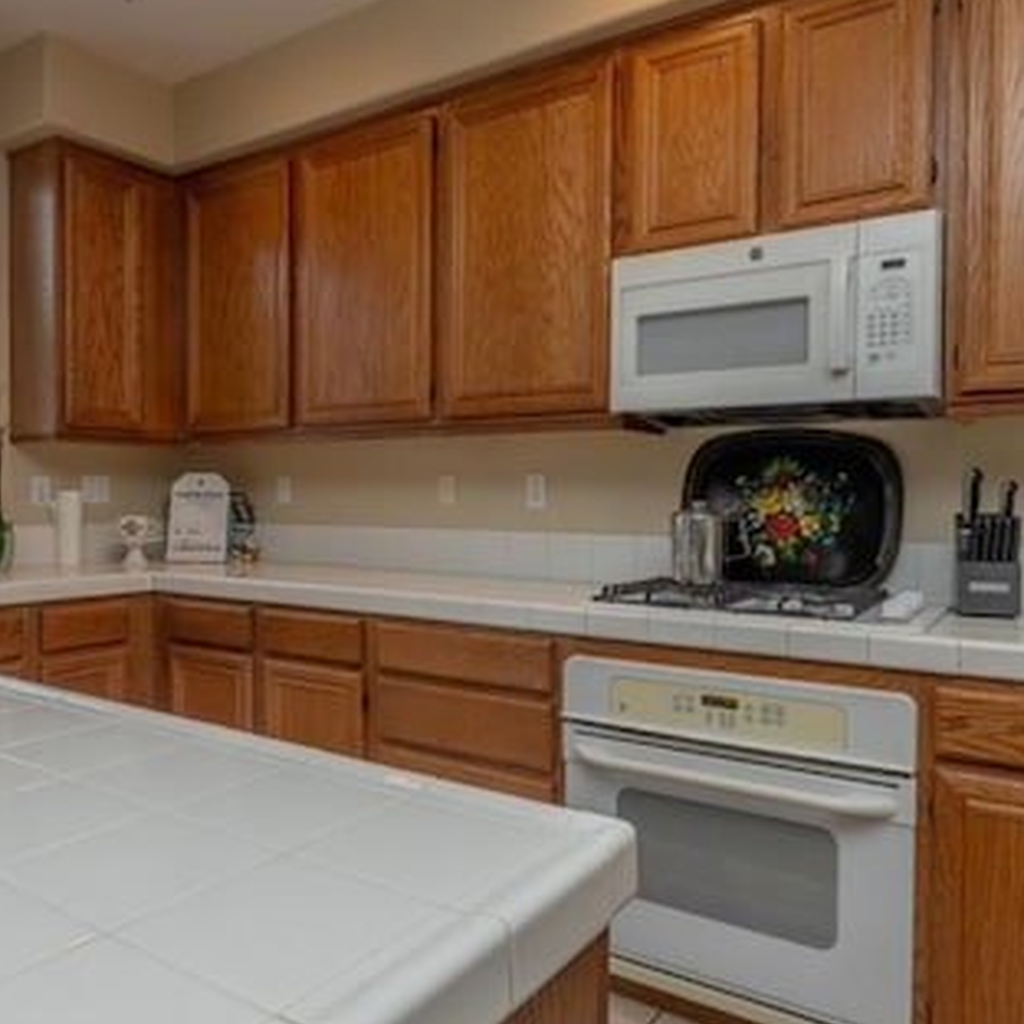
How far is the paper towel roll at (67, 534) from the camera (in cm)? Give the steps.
Edges: (69, 489), (69, 570)
Real size ≈ 28.7 cm
Apparent size = 570 - 489 = 81 px
Focal length ≈ 930 px
Distance = focal length × real size / apparent size = 930 × 28.7 / 81 = 329.5 cm
